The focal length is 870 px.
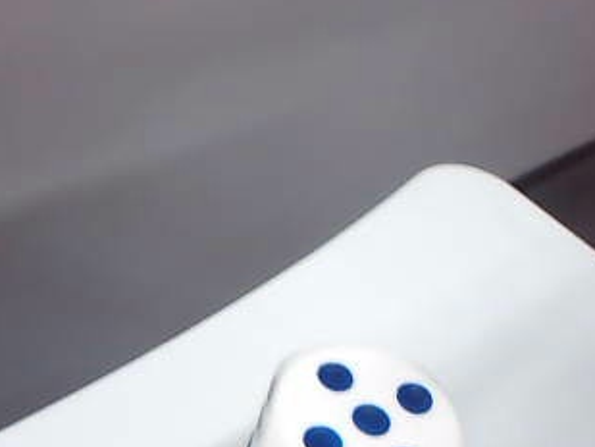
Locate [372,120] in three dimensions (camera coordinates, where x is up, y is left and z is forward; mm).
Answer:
(141, -103, 1214)

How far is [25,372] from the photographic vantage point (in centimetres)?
100.3

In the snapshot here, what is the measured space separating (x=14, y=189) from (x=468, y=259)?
45.0cm

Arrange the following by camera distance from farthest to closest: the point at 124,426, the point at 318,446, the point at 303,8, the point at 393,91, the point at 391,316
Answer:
the point at 393,91, the point at 303,8, the point at 391,316, the point at 124,426, the point at 318,446

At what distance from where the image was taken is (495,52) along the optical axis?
1352mm

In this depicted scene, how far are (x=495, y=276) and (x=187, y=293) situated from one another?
66.2cm

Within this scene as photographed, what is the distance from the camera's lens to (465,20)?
121.9 cm

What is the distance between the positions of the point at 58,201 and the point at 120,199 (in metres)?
0.080

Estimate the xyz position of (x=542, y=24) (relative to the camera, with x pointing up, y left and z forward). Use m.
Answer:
(0.311, -0.385, 1.404)

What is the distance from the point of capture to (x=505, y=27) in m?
1.320

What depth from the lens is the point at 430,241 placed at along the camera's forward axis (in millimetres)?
567

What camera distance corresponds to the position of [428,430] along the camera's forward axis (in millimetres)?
342

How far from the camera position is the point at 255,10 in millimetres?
900

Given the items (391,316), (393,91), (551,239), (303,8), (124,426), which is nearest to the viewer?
(124,426)

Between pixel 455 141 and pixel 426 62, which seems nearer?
pixel 426 62

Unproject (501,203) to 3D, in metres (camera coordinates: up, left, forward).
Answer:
(0.014, -0.145, 0.621)

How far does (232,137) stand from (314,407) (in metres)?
0.699

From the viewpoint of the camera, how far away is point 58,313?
980mm

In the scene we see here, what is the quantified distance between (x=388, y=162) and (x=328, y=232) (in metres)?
0.138

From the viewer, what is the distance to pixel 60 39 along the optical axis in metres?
0.748

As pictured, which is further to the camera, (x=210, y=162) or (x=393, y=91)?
(x=393, y=91)

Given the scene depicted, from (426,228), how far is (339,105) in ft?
1.883
